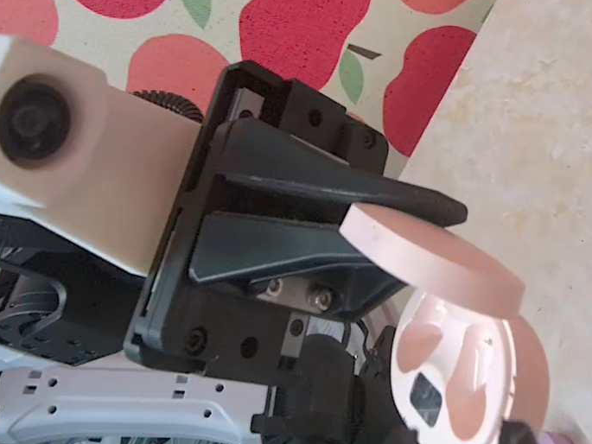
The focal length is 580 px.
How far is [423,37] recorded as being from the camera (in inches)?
28.69

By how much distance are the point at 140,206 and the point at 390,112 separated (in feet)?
1.994

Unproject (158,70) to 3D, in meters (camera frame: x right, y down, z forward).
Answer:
(-0.147, -0.165, 0.706)

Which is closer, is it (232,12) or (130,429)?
(130,429)

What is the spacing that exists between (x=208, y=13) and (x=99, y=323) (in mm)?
468

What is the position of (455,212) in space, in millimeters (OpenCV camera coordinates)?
(43, -2, 149)

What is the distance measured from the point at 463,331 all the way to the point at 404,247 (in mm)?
33

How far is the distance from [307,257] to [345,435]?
0.381 m

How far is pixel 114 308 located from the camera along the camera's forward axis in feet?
0.973

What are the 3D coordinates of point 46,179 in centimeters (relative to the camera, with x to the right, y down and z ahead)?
(-5.6, -1.1, 16.0)

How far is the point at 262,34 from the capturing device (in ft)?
2.303

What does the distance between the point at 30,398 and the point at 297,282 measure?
1.138ft

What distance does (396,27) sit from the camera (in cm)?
71.8

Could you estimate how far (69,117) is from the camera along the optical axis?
0.531 feet

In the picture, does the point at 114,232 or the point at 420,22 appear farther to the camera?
the point at 420,22

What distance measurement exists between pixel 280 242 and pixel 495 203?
0.428m

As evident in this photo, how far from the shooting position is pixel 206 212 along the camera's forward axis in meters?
0.193

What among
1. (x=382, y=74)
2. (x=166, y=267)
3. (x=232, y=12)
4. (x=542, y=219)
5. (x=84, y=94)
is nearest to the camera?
(x=84, y=94)

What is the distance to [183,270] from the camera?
191 millimetres

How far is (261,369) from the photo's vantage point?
212 millimetres

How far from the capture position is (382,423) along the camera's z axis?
1.787ft

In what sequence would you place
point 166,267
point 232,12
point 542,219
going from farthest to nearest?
point 232,12 > point 542,219 > point 166,267

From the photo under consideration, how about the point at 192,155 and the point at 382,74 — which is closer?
the point at 192,155
